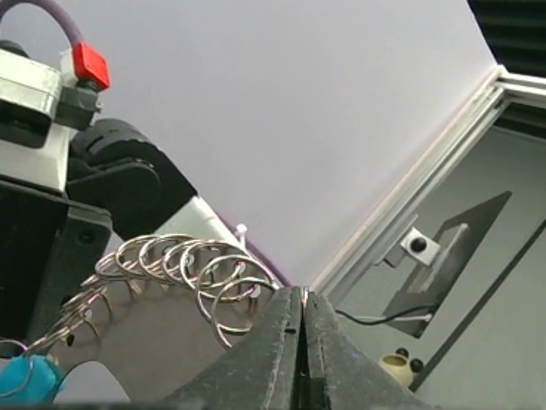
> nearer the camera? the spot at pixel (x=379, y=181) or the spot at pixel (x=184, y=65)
spot at pixel (x=184, y=65)
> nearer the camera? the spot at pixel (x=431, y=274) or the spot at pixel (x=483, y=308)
spot at pixel (x=431, y=274)
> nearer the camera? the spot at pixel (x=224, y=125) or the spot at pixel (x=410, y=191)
spot at pixel (x=224, y=125)
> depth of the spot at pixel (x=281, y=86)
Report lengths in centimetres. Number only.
73.6
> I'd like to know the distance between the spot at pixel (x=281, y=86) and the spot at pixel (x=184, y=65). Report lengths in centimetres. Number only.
12.9
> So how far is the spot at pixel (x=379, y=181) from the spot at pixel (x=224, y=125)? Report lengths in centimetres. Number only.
27.1
